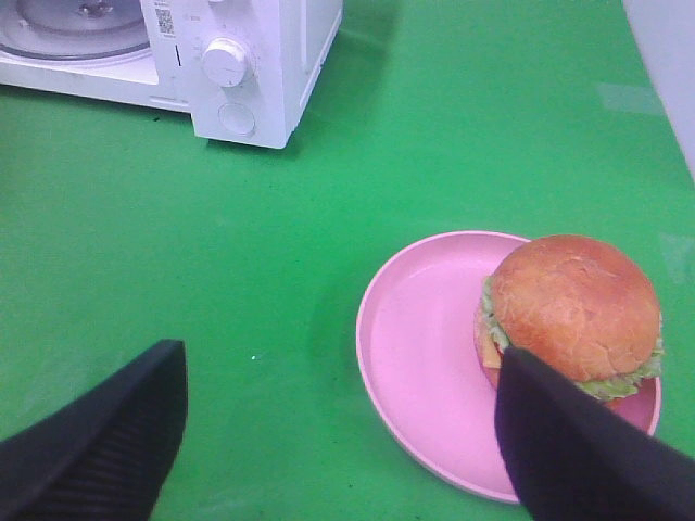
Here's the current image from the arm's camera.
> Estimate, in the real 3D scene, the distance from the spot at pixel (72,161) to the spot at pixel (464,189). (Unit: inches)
About 15.0 in
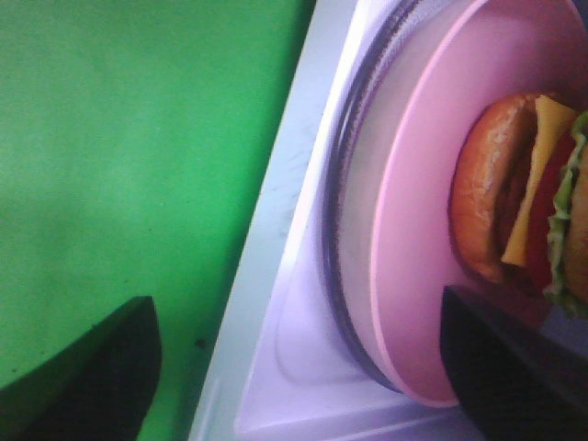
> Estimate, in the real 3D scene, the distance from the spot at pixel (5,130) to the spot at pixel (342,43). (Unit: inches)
About 5.0 in
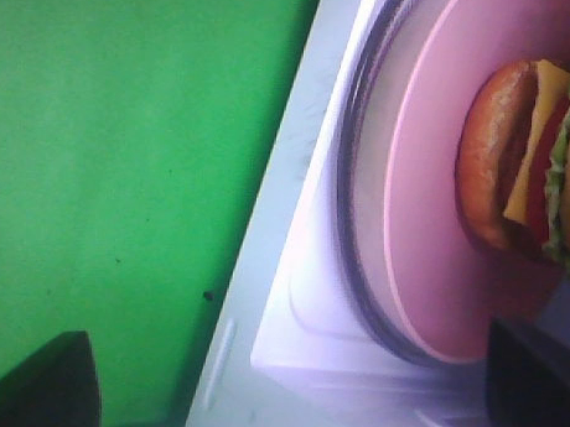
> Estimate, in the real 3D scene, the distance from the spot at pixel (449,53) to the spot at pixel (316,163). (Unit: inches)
About 3.7 in
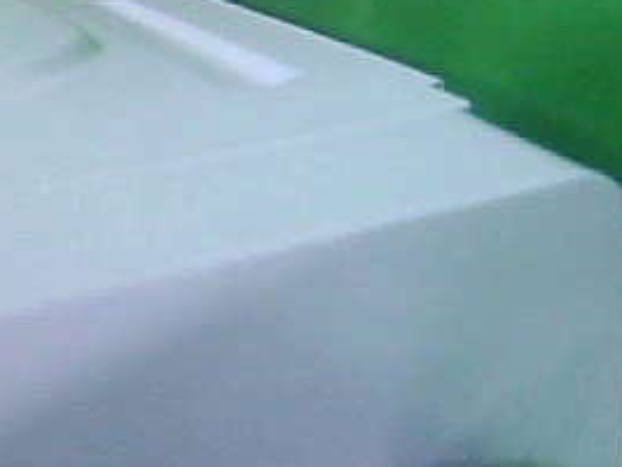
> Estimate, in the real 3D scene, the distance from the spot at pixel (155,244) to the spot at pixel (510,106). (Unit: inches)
About 2.8 in
